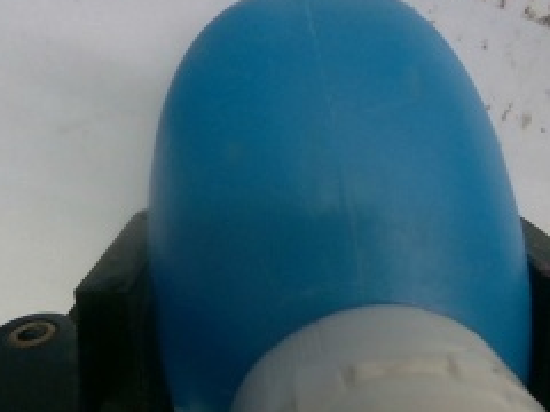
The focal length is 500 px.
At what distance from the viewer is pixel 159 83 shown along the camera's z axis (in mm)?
212

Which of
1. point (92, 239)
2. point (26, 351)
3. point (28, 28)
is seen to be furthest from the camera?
point (92, 239)

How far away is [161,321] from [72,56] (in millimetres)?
162

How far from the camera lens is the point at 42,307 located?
0.23 metres

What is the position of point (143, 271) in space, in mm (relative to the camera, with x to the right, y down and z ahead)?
(-22, 11, 82)

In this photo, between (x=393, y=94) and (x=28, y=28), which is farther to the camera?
(x=28, y=28)

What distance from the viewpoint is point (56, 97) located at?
0.21m

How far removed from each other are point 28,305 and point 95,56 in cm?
12.0

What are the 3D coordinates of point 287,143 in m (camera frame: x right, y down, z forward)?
(0.002, -0.010, 0.076)

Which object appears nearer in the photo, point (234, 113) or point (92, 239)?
point (234, 113)

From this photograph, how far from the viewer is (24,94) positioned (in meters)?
0.21

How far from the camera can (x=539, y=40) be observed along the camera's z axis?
9.14 inches

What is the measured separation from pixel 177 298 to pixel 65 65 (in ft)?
0.54

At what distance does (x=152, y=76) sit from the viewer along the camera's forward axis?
0.691 feet

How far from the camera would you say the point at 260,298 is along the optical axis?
2.78 inches

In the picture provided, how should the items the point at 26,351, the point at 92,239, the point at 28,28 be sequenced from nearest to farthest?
the point at 26,351
the point at 28,28
the point at 92,239

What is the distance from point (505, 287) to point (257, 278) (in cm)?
4.0

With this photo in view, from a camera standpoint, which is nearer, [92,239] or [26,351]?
[26,351]

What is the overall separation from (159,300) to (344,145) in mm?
39

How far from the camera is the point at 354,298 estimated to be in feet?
0.22

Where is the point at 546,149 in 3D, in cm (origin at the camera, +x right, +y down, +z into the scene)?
(13.7, -2.8, 25.0)

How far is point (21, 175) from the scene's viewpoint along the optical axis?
0.22 metres

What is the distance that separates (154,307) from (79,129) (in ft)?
0.51
